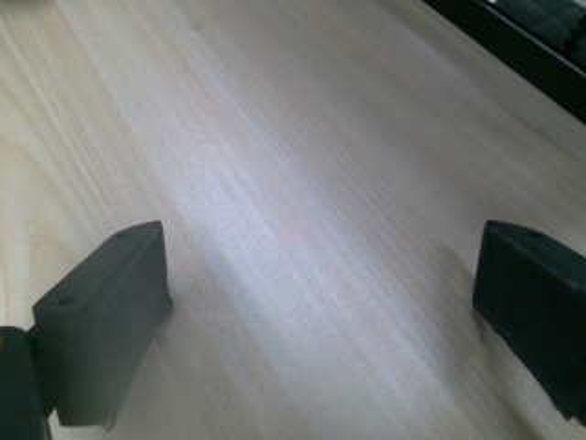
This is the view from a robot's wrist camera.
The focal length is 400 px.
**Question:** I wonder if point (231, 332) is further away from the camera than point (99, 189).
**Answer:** No

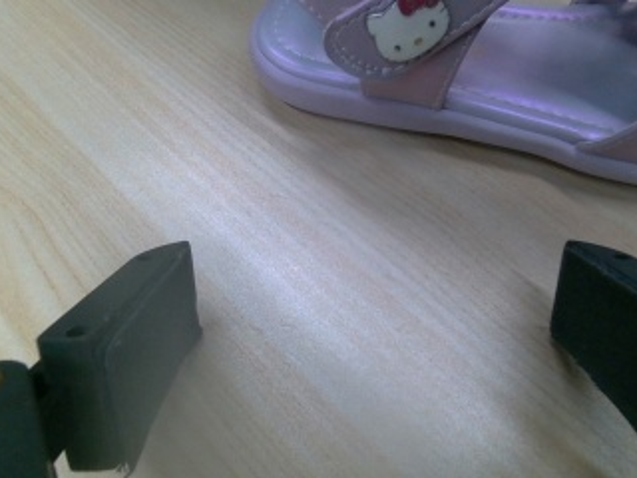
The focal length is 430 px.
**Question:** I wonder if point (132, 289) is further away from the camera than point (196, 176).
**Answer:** No

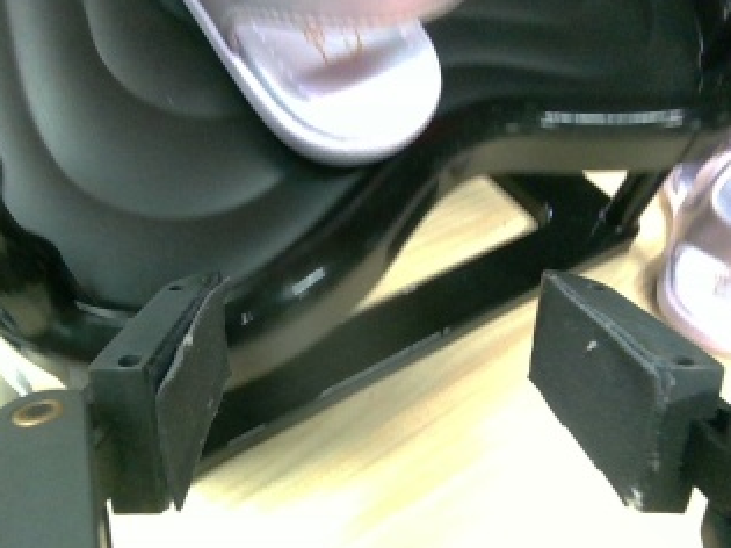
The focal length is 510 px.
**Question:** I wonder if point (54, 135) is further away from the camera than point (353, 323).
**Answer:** No

